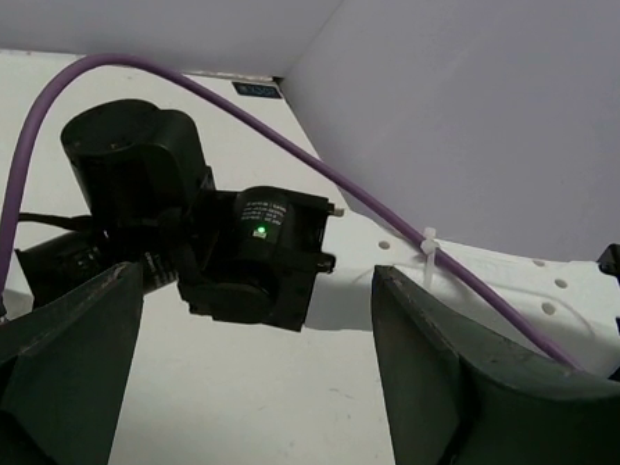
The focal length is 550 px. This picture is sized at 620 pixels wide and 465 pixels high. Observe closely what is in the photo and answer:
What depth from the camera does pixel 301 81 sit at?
1070 mm

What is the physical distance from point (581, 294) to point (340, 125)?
2.421 ft

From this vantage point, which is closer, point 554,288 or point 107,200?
point 107,200

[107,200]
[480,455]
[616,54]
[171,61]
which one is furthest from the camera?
[171,61]

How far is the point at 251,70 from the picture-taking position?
3.341ft

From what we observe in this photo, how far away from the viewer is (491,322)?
1.038 feet

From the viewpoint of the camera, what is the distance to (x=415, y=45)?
2.933 ft

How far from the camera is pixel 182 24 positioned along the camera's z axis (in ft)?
2.744

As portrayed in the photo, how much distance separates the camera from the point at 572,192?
29.93 inches

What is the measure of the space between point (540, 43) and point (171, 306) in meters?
0.609

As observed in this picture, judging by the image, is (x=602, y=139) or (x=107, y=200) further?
(x=602, y=139)

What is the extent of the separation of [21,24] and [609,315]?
74.0 centimetres

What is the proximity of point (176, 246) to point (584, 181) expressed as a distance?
2.080 ft

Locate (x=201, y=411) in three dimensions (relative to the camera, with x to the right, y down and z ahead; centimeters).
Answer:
(-11.5, 19.0, 57.7)

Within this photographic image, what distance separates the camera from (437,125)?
88.3 cm

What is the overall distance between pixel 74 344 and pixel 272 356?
589 millimetres

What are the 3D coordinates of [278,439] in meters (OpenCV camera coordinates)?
(-0.036, 0.231, 0.614)

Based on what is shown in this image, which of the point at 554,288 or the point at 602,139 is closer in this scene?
the point at 554,288

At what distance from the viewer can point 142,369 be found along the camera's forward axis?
1.843 feet

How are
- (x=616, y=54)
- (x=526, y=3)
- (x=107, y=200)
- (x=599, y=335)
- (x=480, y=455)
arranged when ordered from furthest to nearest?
(x=526, y=3)
(x=616, y=54)
(x=599, y=335)
(x=107, y=200)
(x=480, y=455)

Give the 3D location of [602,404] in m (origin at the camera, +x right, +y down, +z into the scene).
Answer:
(0.024, 0.014, 0.046)

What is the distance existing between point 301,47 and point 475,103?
0.368 metres

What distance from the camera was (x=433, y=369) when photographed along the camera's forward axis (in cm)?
9.2
